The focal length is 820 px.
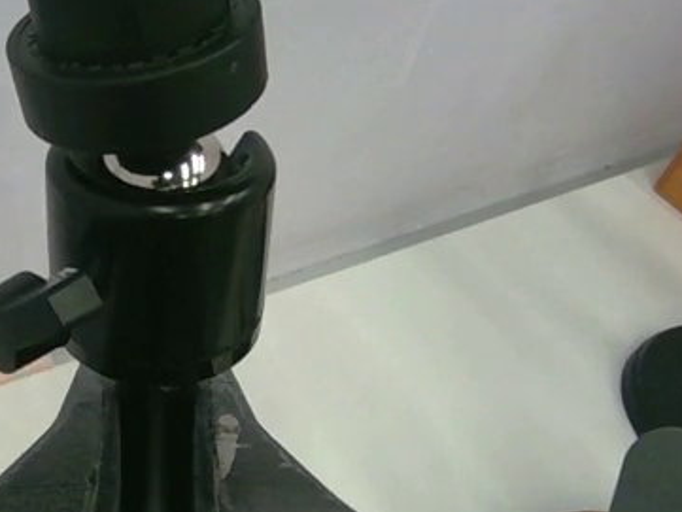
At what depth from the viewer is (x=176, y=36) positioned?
7.9 cm

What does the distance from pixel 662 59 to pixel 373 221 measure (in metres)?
0.21

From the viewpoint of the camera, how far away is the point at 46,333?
0.09 m

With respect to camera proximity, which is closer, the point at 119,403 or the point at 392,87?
the point at 119,403

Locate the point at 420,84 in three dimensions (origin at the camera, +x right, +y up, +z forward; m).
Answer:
(0.037, 0.085, 0.423)

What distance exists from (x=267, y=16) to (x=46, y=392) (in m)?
0.20

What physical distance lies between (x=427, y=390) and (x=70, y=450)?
352 millimetres

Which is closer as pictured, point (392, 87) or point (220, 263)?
point (220, 263)

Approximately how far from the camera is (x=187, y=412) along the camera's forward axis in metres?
0.11

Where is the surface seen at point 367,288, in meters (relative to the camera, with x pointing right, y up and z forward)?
(0.013, -0.018, 0.473)

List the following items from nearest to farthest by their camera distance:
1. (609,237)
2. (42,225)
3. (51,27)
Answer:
(51,27) < (42,225) < (609,237)

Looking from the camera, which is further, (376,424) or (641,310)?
(641,310)

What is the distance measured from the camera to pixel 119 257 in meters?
0.09

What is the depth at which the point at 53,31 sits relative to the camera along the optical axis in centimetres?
7.7

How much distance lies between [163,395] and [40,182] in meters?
0.24

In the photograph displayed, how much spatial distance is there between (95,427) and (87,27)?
5.1cm

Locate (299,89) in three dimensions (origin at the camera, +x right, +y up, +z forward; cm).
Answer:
(-2.0, 7.5, 37.4)

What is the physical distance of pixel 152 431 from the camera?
101 mm

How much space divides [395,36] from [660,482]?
0.21 m

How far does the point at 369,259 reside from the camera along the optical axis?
0.49 meters

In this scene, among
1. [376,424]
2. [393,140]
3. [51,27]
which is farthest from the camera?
[393,140]

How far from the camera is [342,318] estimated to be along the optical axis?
0.45 meters

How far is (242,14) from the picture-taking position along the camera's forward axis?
0.283 ft
